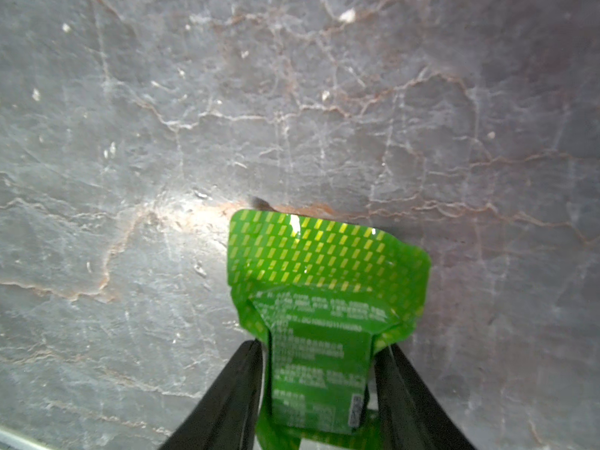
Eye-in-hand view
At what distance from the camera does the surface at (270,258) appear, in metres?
I'd say 0.086 m.

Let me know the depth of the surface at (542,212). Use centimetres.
7.6 cm from the camera.

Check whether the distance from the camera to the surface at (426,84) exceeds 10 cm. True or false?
false

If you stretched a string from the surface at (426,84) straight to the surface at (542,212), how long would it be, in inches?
Approximately 2.1 in.

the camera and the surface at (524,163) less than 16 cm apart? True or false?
true

